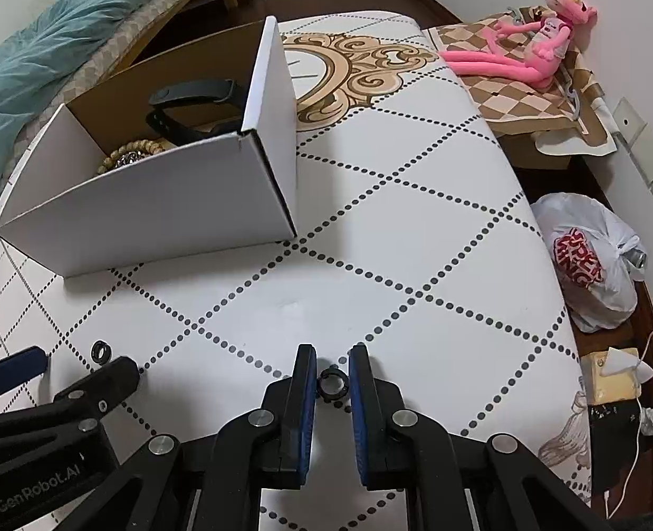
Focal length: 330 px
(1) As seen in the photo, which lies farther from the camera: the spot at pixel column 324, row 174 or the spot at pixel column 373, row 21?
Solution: the spot at pixel column 373, row 21
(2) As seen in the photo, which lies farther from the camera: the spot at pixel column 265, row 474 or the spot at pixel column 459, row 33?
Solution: the spot at pixel column 459, row 33
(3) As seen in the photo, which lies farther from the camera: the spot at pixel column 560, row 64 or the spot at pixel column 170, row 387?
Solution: the spot at pixel column 560, row 64
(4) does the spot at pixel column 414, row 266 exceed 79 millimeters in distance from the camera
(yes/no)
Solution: yes
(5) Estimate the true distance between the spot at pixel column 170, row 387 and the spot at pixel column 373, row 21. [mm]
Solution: 372 millimeters
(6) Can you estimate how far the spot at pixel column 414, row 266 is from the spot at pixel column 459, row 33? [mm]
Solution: 829 millimeters
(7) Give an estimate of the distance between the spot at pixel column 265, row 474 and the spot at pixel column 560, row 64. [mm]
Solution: 864 millimeters
